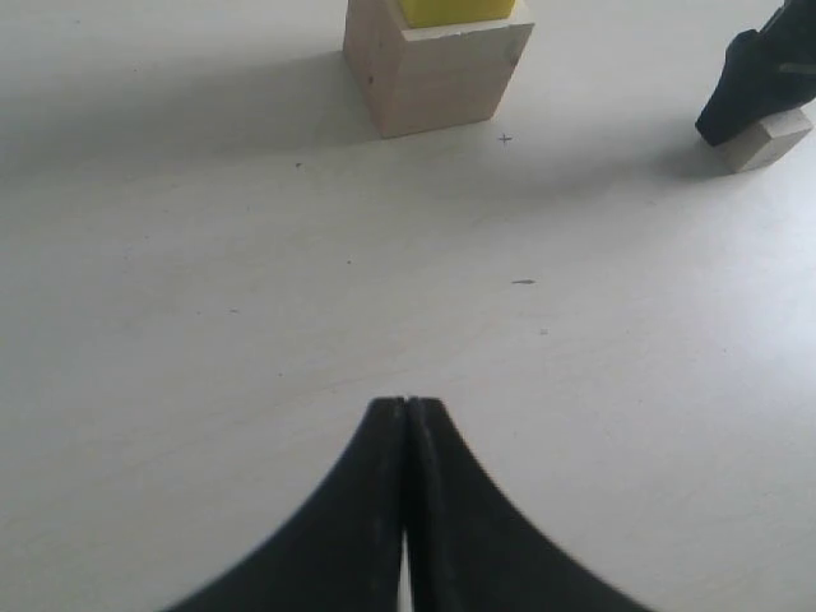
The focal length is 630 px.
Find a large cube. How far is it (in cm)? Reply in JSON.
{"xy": [429, 77], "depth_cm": 35.7}
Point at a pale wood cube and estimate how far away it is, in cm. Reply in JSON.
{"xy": [772, 137], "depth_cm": 40.3}
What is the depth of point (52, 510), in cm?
27.0
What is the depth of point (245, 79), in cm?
39.6
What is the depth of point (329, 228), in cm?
35.7
